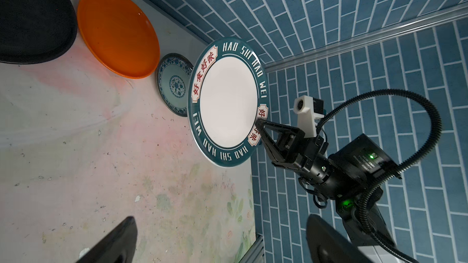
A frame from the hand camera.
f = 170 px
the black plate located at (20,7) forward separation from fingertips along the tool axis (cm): 20.5
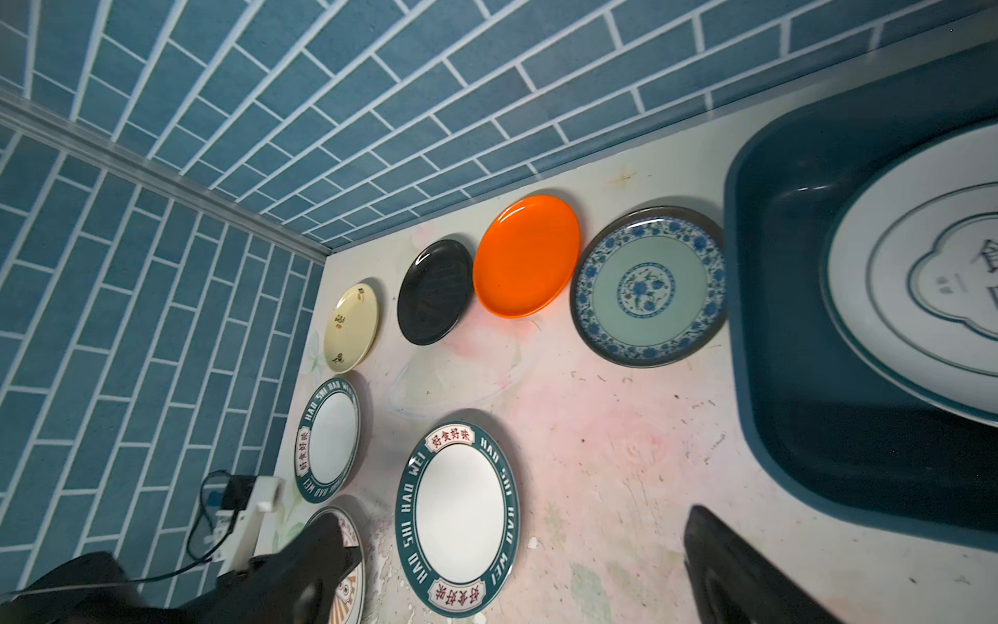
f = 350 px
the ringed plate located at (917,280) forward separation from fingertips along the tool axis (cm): 15.1
